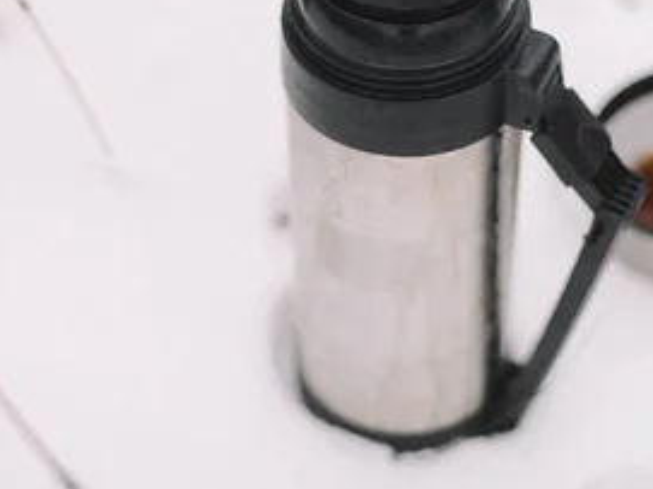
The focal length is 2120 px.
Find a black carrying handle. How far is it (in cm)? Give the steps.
Pixel: (589, 181)
Endpoints: (512, 427), (555, 42)
Size in pixels = √((555 - 512)² + (427 - 42)²) = 387 px
True size ≈ 17.0 cm
Distance from the camera = focal length × true size / size in pixels = 2120 × 17.0 / 387 = 93.1 cm
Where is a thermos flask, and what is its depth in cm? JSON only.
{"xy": [422, 150], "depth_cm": 90.2}
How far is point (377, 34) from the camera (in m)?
0.866
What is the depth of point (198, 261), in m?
1.156
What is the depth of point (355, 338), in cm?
104.6
